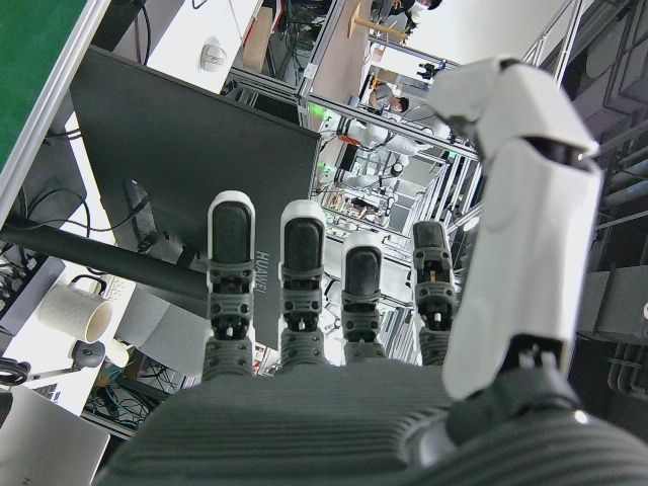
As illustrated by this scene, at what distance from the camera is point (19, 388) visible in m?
0.801

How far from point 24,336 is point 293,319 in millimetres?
807

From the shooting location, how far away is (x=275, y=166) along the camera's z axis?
53.0 centimetres

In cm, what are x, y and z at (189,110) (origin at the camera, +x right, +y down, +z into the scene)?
(-15.0, -15.0, 51.9)

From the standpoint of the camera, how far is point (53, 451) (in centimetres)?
76.1

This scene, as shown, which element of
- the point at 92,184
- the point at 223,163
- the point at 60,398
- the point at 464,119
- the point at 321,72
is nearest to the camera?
the point at 464,119

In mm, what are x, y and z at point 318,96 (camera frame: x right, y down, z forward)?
(-34, -753, 2364)

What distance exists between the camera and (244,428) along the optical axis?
96mm

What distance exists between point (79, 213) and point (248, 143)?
1.506 ft

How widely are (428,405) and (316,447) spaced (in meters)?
0.028

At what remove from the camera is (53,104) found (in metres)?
0.286

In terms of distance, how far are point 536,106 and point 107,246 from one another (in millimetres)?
664

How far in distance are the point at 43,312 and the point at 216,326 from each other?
77.2cm

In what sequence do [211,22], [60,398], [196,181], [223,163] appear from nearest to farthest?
[223,163] < [196,181] < [60,398] < [211,22]

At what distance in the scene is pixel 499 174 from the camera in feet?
0.317

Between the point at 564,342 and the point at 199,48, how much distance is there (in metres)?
1.134

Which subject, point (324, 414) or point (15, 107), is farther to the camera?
point (15, 107)

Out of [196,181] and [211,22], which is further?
[211,22]

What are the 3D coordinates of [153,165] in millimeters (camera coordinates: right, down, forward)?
(-221, -104, 603)

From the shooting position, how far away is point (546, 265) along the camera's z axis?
8.7 centimetres

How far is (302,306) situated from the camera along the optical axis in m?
0.204

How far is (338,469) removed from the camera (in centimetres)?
8.8
